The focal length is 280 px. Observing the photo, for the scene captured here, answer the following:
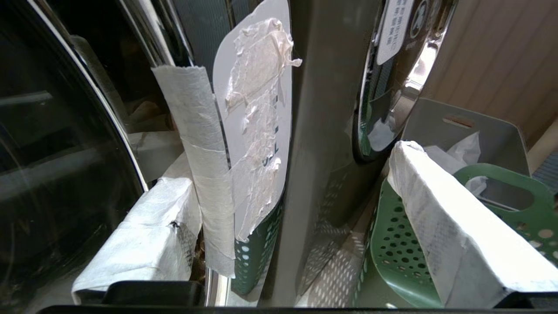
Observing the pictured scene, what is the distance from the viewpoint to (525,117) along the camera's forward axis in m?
0.670

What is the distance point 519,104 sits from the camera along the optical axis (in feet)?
2.156

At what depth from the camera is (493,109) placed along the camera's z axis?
686 millimetres

